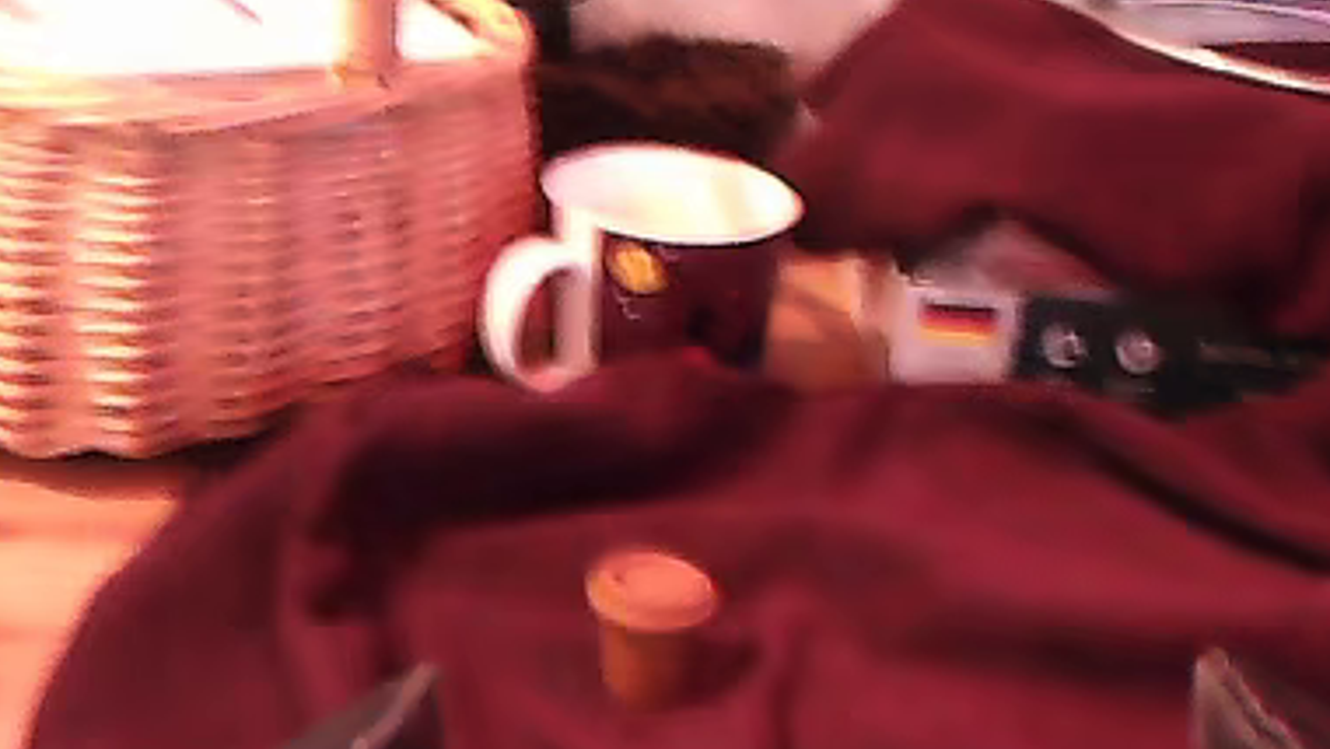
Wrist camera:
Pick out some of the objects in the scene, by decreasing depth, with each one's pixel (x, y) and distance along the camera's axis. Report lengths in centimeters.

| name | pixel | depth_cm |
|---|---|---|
| dark brown fur object | [740, 99] | 64.6 |
| red and white mug | [656, 246] | 48.6 |
| small orange cork | [652, 607] | 37.9 |

